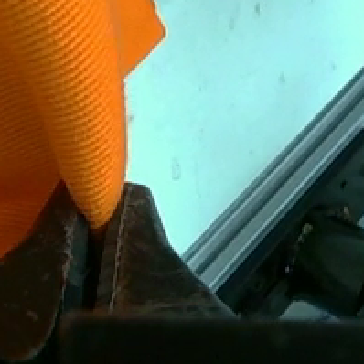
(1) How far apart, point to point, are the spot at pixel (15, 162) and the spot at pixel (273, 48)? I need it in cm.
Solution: 27.6 cm.
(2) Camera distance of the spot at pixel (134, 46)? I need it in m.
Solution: 0.268 m.
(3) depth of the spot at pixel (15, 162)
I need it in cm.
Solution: 15.2 cm.
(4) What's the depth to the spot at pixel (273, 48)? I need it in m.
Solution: 0.404 m.
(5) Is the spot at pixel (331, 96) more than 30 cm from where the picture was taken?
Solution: Yes.
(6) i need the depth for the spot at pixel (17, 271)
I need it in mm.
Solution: 95 mm.
